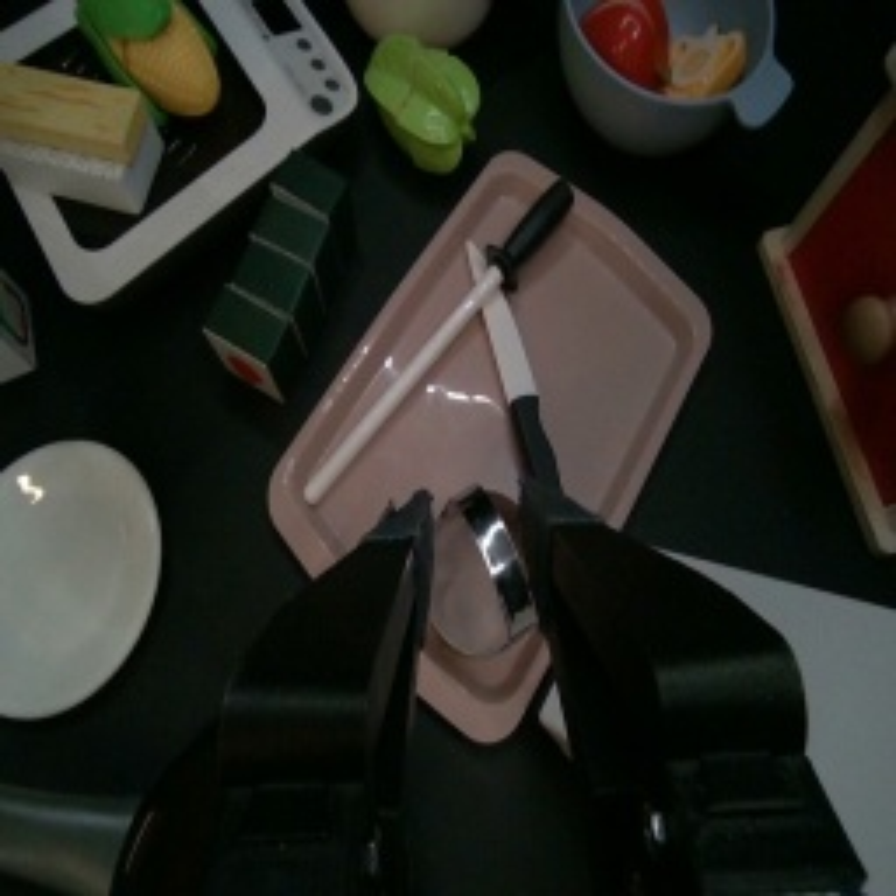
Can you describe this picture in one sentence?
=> A black gripper holds a shiny metal ring over a pink tray with a knife and a long white rod on it, surrounded by toy food, a plate and a bowl on a dark surface.
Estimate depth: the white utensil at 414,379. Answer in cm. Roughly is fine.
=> Roughly 29 cm from the viewpoint.
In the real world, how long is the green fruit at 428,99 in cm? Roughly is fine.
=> Looks like 7 cm.
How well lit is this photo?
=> The photo is quite dim, though the main objects can still be made out.
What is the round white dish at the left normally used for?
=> It is normally used for serving or holding food.
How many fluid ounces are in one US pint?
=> There are 16 US fluid ounces in one US pint.
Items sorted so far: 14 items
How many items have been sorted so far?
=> 14 items
